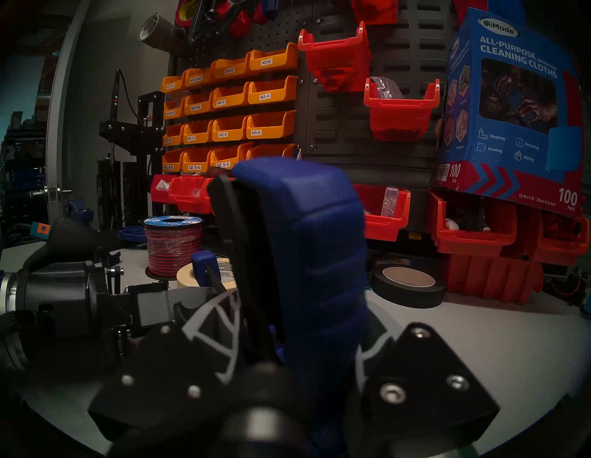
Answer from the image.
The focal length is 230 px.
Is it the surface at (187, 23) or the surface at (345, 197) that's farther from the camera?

The surface at (187, 23).

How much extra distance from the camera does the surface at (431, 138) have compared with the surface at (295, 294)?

About 34.1 centimetres.

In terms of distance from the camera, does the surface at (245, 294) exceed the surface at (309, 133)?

Nope.

